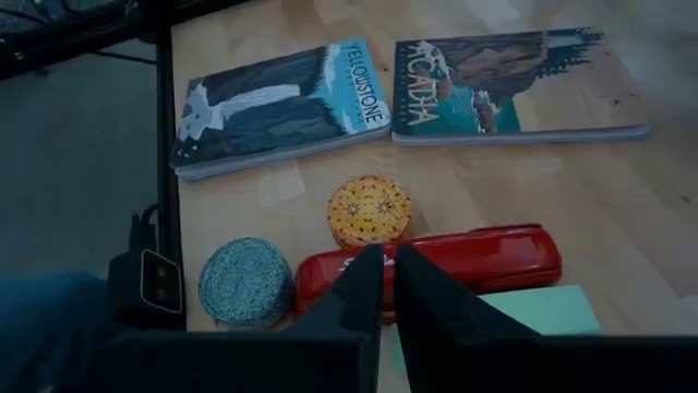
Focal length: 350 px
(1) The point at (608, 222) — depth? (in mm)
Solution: 272 mm
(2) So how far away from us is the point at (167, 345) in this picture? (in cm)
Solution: 3.4 cm
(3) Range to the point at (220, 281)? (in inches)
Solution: 9.5 in
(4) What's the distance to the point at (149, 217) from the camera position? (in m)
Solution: 0.316 m
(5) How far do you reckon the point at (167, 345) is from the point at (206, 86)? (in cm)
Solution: 43.4 cm
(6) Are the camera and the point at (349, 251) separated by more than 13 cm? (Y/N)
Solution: Y
